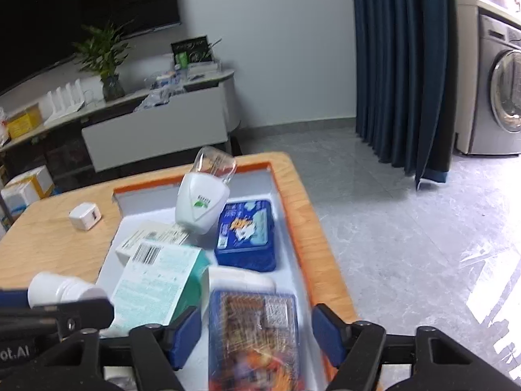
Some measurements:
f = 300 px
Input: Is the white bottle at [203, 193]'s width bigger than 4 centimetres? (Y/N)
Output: Y
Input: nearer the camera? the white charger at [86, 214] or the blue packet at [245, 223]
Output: blue packet
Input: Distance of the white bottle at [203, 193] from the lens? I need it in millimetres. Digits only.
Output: 309
